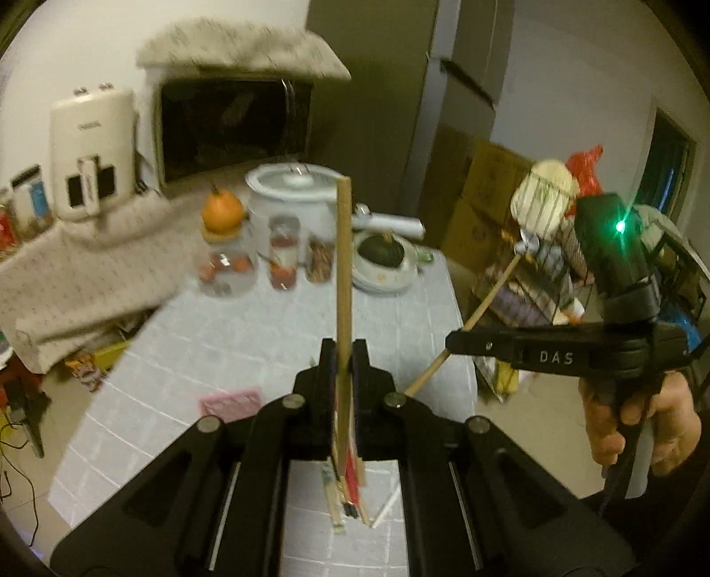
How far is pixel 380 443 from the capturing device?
65 millimetres

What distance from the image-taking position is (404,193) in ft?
2.679

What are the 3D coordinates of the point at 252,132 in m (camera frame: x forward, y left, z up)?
(0.589, 0.228, 0.372)

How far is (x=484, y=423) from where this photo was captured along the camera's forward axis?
6.2 cm

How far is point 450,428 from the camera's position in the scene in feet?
0.217

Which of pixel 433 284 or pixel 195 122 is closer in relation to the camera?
pixel 195 122

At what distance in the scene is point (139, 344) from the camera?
14.75 inches

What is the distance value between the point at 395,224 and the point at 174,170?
21.03 inches

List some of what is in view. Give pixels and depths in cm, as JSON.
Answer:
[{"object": "thin chopstick", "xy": [343, 266], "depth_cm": 11.6}]

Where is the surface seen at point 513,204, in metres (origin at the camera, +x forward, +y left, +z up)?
(0.540, -0.406, 0.178)

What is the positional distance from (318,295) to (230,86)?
52.2cm

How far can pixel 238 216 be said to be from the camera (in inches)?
17.94

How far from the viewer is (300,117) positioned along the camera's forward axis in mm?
670

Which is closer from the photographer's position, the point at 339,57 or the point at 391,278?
the point at 391,278

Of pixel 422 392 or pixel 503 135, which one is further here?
pixel 503 135

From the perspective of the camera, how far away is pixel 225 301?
1.636ft

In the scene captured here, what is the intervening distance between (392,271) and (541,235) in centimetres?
34.8

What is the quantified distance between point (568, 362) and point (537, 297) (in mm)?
530
